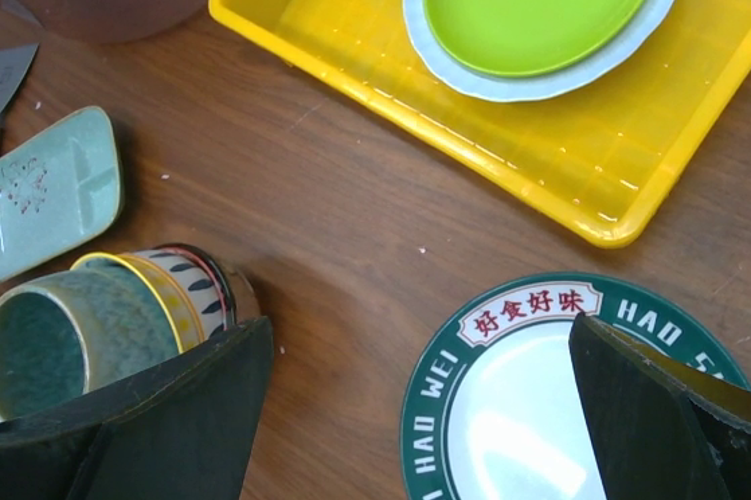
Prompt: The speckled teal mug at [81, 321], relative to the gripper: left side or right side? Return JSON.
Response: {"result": "left"}

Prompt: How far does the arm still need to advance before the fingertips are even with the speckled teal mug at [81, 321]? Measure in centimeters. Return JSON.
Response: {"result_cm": 7.5}

